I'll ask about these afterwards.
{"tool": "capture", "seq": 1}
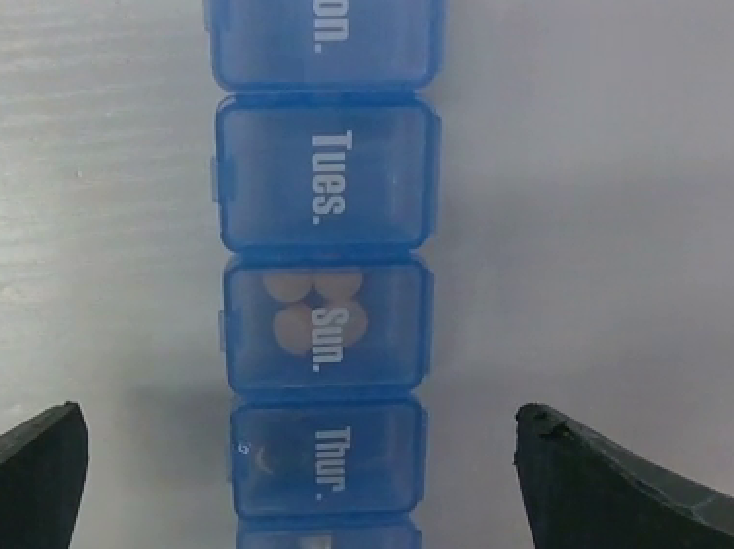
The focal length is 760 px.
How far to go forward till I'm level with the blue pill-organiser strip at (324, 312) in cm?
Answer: 1.3 centimetres
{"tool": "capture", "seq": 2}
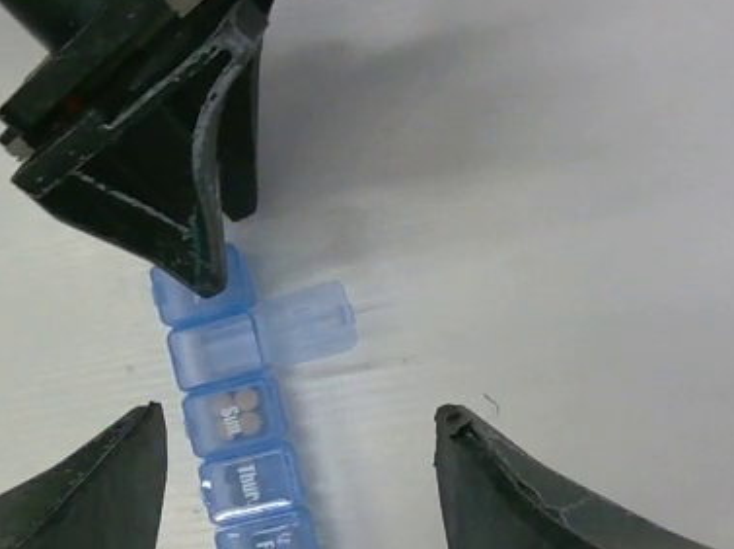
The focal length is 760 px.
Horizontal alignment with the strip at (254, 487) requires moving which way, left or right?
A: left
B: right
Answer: A
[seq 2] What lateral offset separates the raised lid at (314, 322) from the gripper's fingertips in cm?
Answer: 0.4 centimetres right
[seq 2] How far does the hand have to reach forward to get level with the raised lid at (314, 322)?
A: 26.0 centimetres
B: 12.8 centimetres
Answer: B
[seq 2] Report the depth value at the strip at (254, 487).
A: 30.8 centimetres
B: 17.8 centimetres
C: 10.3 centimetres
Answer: A
